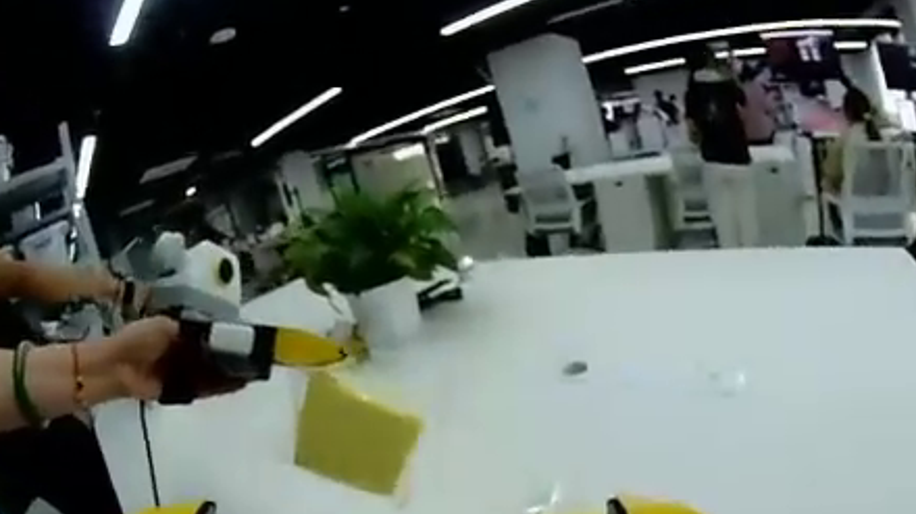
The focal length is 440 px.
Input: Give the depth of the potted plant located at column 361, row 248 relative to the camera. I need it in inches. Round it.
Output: 33in.
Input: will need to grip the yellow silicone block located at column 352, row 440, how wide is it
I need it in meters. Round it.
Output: 0.08m.
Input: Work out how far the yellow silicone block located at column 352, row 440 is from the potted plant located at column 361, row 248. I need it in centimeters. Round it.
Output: 59cm.
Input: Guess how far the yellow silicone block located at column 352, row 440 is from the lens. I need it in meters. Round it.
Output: 0.30m.
